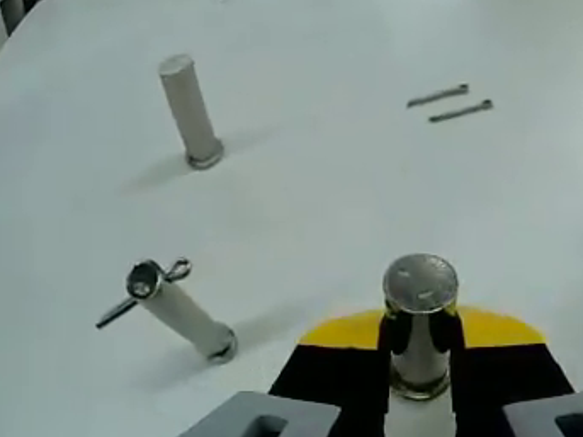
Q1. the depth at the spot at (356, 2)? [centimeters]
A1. Approximately 34.0 cm

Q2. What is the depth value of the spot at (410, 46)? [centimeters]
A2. Approximately 27.2 cm

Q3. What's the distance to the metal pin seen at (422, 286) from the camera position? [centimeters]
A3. Approximately 9.1 cm

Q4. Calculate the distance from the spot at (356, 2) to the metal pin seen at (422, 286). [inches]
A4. Approximately 14.0 in

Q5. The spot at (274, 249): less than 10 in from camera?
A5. Yes

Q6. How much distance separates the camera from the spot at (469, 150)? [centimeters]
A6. Approximately 19.5 cm

